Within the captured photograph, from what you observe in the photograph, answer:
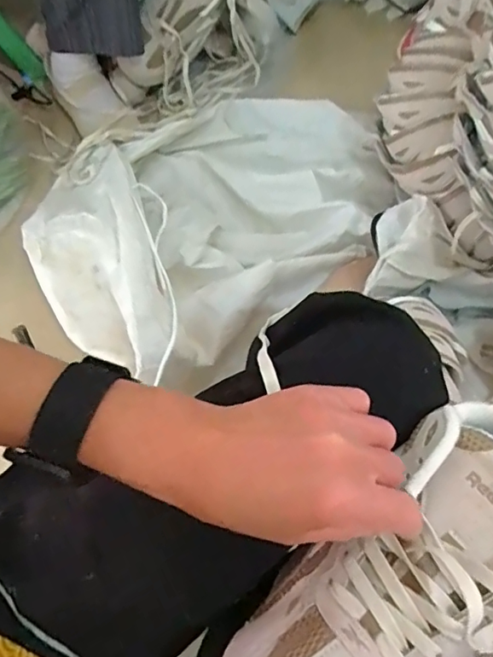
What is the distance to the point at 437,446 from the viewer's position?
27.7 centimetres

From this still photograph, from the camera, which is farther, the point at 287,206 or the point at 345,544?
the point at 287,206

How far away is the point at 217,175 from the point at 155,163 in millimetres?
124

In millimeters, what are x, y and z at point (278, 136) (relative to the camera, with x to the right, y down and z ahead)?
(54, -321, 885)

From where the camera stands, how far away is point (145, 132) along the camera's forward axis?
85.8 centimetres

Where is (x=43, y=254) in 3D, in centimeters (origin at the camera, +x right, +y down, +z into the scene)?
(-26.9, -9.8, 70.2)

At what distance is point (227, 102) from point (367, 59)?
1.159 ft

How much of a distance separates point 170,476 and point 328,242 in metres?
0.57

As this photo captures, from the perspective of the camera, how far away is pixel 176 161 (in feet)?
2.81

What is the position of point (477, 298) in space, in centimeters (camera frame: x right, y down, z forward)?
(33.7, -4.4, 76.9)

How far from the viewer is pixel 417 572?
26.5cm

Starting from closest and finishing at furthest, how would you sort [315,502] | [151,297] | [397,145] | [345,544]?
[315,502] → [345,544] → [151,297] → [397,145]

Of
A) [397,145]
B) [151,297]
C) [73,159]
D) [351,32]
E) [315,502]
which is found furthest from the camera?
[351,32]

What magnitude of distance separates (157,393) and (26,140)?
77.4cm

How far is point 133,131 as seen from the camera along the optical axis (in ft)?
2.83

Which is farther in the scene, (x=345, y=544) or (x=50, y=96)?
(x=50, y=96)

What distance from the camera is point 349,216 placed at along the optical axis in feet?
2.45

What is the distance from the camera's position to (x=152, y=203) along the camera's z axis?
0.81 m

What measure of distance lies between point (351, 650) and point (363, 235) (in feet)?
1.92

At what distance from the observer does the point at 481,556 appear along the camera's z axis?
25.8 centimetres

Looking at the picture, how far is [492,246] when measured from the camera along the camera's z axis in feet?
2.25

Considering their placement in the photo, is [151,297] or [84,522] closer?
[84,522]

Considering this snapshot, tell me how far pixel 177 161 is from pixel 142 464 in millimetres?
704
